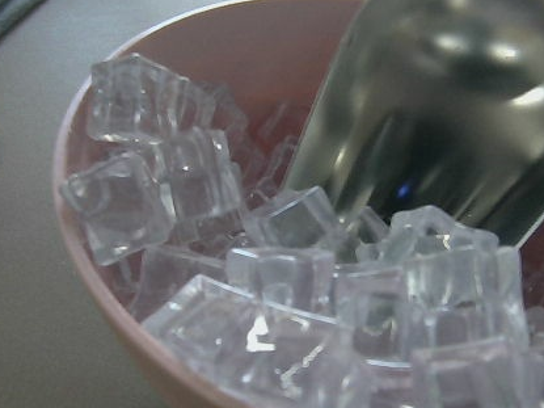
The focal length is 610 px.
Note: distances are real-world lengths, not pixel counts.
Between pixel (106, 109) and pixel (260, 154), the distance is 0.083 m.
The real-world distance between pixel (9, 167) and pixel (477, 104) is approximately 0.230 m.
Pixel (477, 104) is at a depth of 0.202 m.
